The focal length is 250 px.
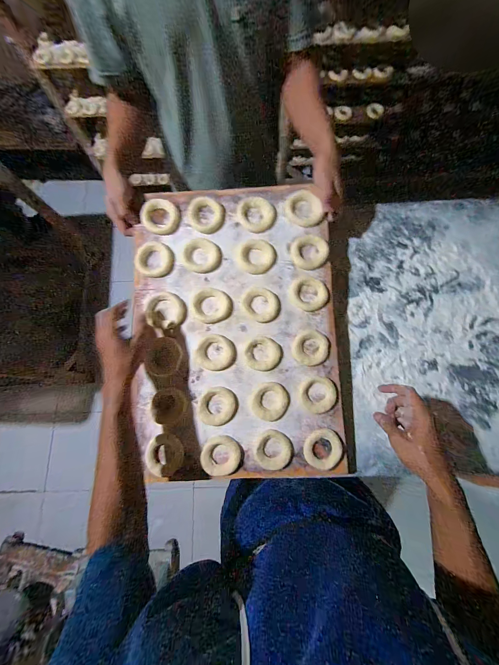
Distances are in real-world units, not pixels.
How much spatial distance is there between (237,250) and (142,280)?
21.4 cm

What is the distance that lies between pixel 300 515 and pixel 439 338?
492 mm

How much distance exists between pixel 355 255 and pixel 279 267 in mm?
215

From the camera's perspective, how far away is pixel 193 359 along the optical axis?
0.521 m

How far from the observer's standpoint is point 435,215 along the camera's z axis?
2.088 feet

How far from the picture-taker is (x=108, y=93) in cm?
56.7

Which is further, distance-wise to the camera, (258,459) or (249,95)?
(249,95)

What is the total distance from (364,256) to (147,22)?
0.608 m

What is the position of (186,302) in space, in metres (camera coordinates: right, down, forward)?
(-0.133, -0.063, 0.532)

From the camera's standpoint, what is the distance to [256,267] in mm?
538

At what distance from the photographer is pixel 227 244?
0.546 m

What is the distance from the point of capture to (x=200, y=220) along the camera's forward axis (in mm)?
553

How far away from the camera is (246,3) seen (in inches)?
17.45

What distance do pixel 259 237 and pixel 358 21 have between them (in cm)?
104.7

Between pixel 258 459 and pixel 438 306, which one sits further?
pixel 438 306

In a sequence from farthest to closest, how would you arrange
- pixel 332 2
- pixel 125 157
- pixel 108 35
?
pixel 332 2 → pixel 125 157 → pixel 108 35

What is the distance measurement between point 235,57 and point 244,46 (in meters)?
0.022

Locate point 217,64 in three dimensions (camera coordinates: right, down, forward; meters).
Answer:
(-0.064, -0.529, 0.497)

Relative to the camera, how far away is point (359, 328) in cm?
57.6

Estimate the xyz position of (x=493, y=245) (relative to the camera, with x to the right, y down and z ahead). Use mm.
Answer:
(600, -213, 619)

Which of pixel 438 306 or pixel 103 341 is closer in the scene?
pixel 103 341

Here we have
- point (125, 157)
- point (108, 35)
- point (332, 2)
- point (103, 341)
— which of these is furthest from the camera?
point (332, 2)

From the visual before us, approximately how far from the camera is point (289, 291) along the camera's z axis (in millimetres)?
528
